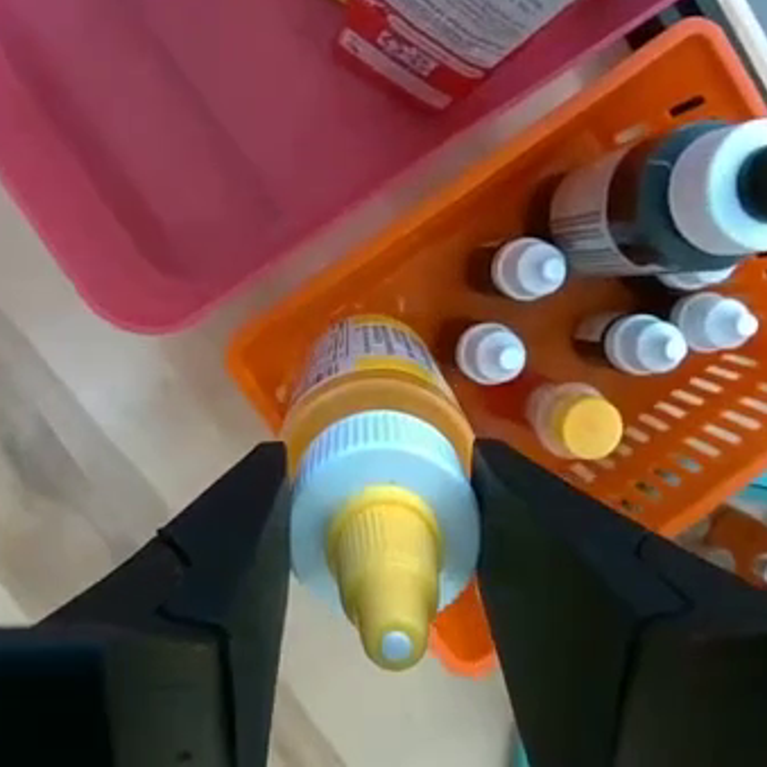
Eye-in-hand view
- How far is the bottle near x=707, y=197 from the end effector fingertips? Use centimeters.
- 9.5 cm away.
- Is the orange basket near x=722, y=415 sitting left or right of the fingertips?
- The orange basket near x=722, y=415? right.
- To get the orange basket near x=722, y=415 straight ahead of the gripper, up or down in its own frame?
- It's down.
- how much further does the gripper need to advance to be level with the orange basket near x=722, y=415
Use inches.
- 4.1 in in the pointing direction.
